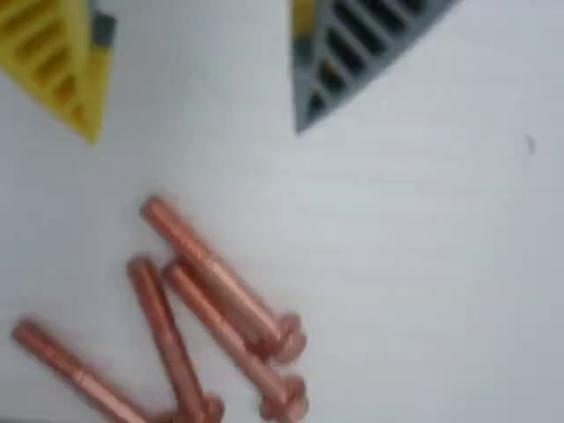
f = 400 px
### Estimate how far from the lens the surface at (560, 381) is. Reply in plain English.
Looking through the camera, the surface at (560, 381) is about 20.7 centimeters away.

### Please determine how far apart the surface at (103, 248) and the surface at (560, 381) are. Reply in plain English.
distance from the surface at (103, 248) to the surface at (560, 381) is roughly 24.3 centimeters

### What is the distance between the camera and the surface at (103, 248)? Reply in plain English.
The image puts the surface at (103, 248) at a depth of 19.1 centimeters.

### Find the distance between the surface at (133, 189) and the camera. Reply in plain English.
The estimated depth of the surface at (133, 189) from the camera is 19.2 centimeters.

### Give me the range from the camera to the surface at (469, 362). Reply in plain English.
The depth of the surface at (469, 362) is 20.3 centimeters.

